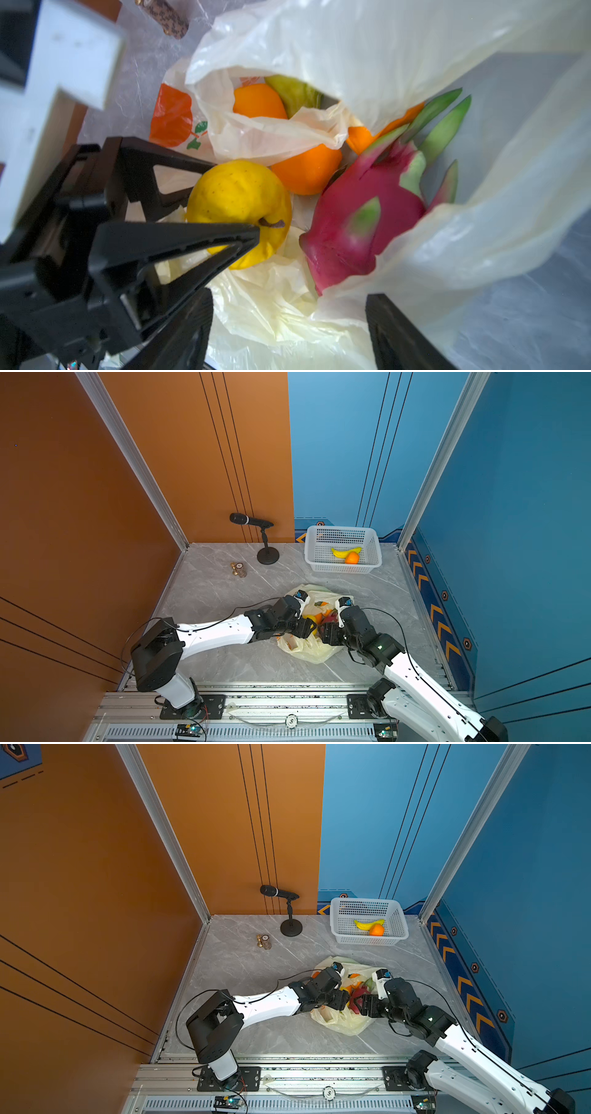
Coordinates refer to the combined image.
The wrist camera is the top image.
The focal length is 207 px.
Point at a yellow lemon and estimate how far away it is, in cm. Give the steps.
Position in the image: (236, 198)
Endpoints: (208, 171), (277, 249)
Size in pixels = sqrt((277 - 208)**2 + (249 - 171)**2) = 104 px
True size ~ 7.2 cm
Distance from the camera = focal length * true size / size in pixels = 207 * 7.2 / 104 = 14.3 cm
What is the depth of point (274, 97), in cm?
22.1
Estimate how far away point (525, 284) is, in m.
0.15
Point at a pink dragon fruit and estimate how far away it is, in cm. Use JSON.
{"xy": [360, 217], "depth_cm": 13.0}
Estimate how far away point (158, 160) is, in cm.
15.2
